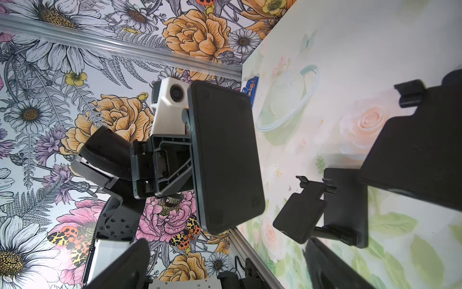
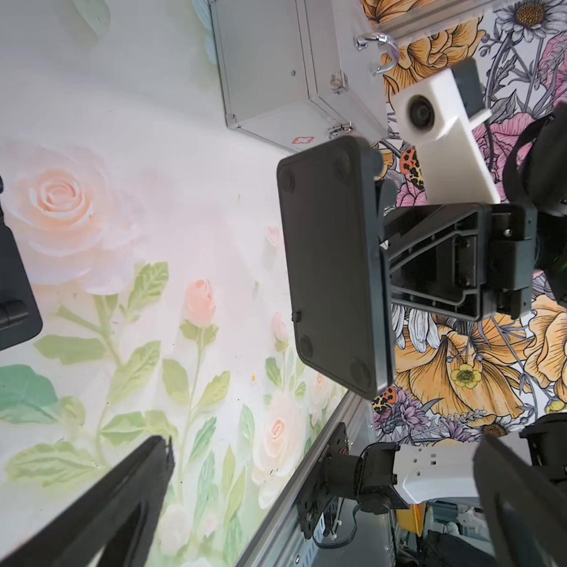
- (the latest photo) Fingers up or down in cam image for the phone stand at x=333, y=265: up
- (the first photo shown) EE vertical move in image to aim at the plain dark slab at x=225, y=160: up
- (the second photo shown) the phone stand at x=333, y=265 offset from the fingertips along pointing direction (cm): 7.9
